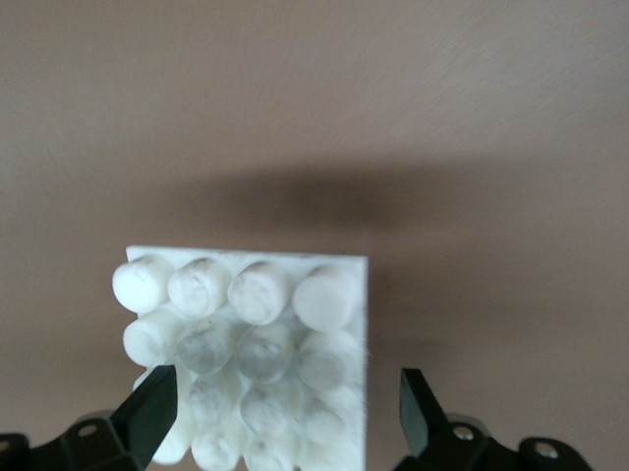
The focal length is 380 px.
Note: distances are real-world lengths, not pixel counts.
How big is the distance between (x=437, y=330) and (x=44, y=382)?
260 mm

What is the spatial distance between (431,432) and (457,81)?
12.8cm

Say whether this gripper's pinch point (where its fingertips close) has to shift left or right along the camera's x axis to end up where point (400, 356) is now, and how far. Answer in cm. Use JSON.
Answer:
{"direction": "right", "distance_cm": 5.2}

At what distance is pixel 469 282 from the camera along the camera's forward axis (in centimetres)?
17.0

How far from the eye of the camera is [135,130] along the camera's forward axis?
191 mm

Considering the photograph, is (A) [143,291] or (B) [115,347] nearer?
(A) [143,291]

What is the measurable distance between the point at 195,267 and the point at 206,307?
0.64 inches

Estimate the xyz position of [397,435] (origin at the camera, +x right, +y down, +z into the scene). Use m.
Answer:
(0.043, 0.105, 0.200)

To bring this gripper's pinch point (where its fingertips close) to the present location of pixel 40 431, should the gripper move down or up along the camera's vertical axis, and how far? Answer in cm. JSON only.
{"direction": "down", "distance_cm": 8.0}

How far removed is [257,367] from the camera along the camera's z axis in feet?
0.463

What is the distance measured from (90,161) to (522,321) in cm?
22.9

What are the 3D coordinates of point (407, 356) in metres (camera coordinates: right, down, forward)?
(0.045, 0.059, 0.187)

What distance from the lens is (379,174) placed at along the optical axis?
167mm

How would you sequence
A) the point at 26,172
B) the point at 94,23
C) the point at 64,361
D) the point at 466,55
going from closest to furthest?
1. the point at 466,55
2. the point at 94,23
3. the point at 26,172
4. the point at 64,361

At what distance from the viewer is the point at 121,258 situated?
213 mm

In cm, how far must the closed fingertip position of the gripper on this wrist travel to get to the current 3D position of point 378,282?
5.8

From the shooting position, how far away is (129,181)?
19.9cm

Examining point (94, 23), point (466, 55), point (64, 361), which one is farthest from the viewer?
point (64, 361)

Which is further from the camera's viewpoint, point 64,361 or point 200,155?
point 64,361

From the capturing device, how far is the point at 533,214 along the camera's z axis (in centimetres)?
15.7

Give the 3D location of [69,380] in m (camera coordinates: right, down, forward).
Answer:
(-0.164, 0.095, 0.250)

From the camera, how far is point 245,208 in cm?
18.7

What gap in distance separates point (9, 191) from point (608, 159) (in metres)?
0.302

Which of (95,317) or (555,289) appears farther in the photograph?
(95,317)

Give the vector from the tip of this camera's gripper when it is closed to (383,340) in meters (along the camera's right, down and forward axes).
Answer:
(0.044, -0.008, 0.024)

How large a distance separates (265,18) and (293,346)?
0.138 meters

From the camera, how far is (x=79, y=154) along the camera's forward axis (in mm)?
202
